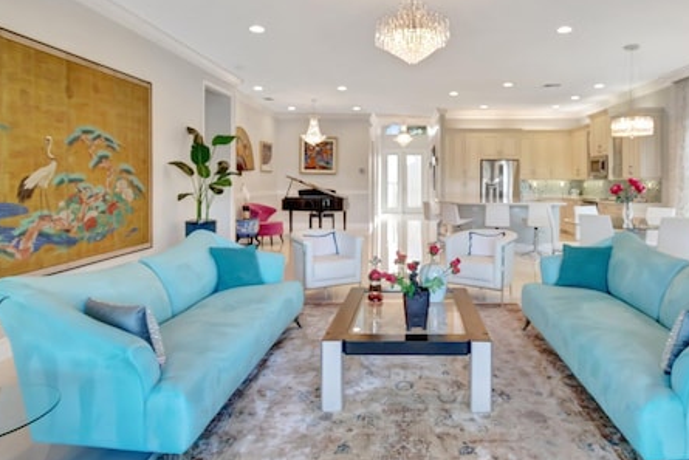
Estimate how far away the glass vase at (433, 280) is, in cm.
312.6
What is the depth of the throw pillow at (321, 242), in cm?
519.1
